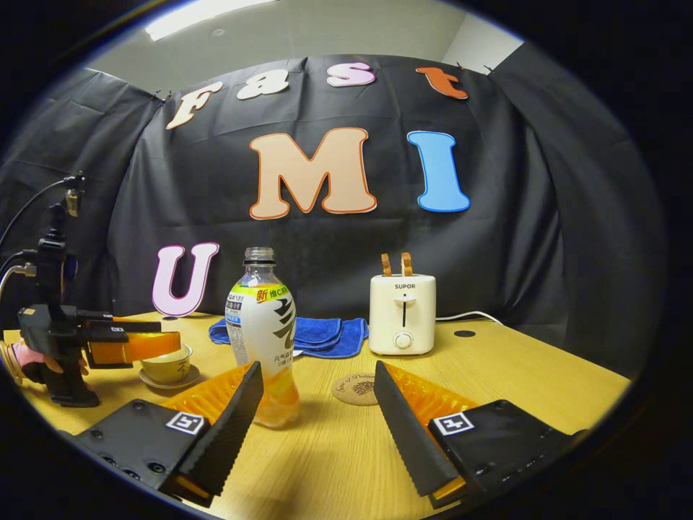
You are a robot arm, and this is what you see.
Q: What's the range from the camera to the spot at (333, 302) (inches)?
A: 23.4
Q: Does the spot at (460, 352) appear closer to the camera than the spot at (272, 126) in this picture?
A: Yes
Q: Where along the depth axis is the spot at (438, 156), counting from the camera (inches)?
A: 21.0
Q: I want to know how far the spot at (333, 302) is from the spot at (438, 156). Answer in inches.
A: 20.9
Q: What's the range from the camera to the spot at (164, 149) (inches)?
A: 21.4
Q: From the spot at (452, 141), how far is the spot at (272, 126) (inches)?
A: 20.9
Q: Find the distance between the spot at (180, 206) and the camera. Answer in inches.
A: 23.0
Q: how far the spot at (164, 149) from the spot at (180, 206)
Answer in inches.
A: 11.2
